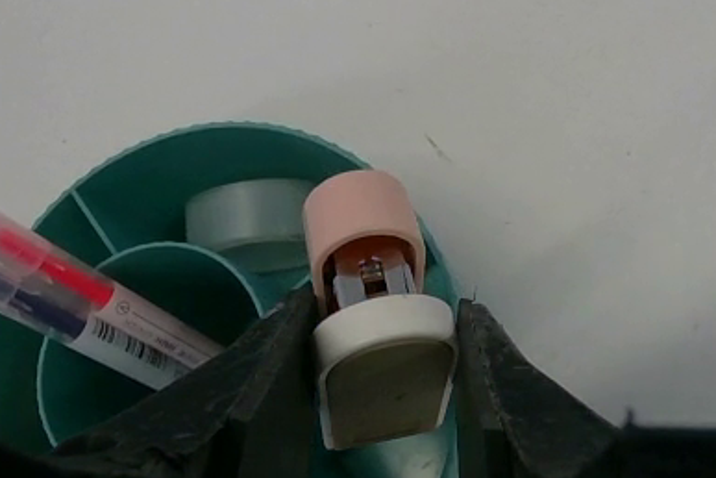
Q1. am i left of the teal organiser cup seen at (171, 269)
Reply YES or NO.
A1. NO

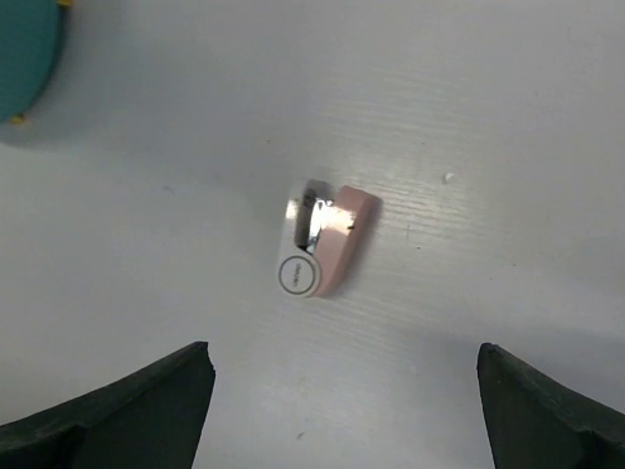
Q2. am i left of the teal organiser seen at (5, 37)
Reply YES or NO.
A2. NO

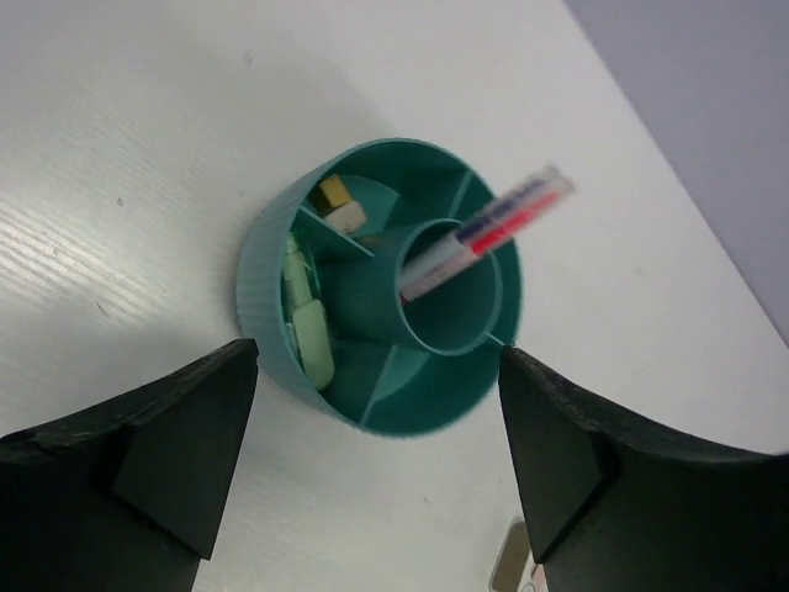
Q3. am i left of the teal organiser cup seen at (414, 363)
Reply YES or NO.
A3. YES

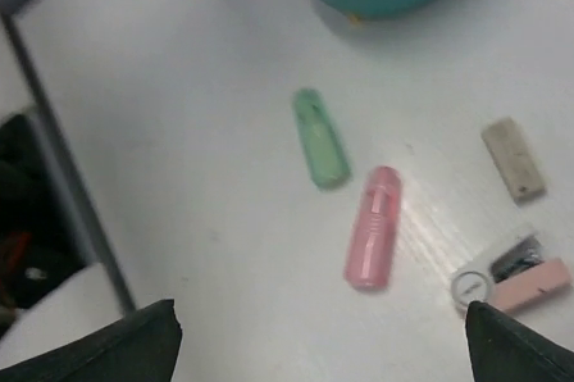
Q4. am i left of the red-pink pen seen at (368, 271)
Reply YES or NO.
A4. YES

